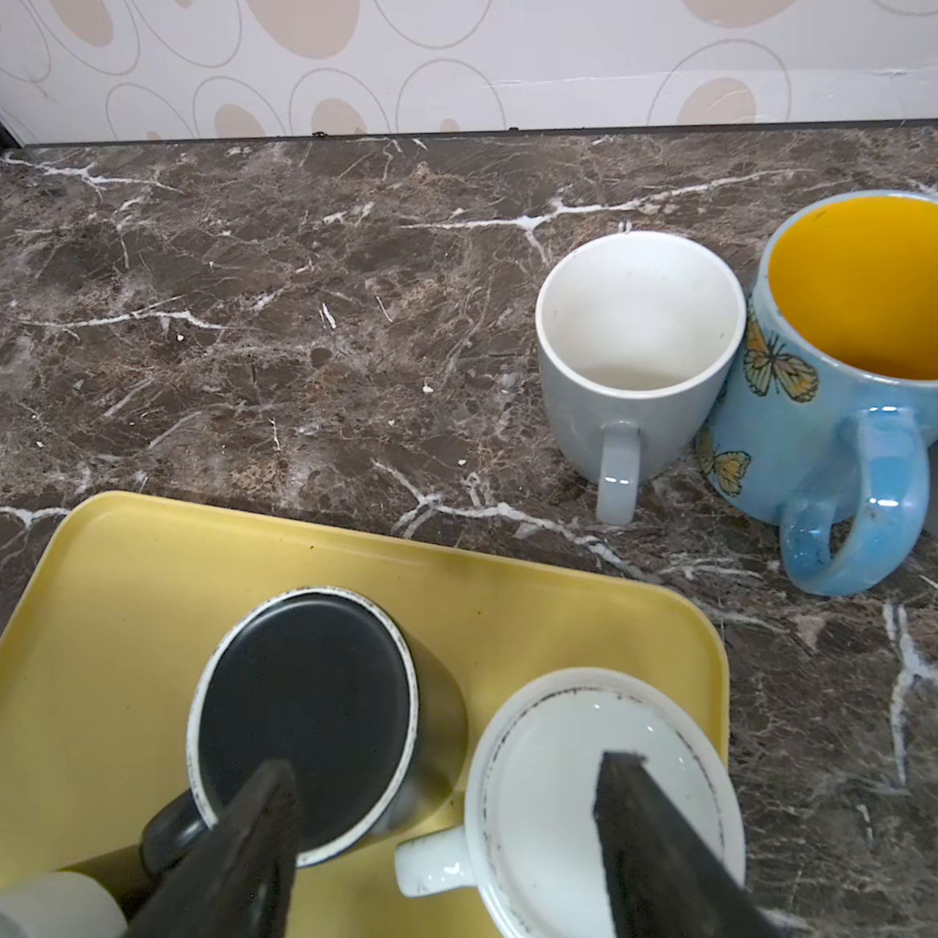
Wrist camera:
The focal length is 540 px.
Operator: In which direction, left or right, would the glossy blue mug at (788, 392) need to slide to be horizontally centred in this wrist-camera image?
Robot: Left.
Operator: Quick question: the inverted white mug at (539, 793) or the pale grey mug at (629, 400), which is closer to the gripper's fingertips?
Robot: The inverted white mug.
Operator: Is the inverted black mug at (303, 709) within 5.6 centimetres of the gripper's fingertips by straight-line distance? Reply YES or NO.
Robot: NO.
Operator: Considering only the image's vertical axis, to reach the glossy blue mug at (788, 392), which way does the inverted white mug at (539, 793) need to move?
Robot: Up.
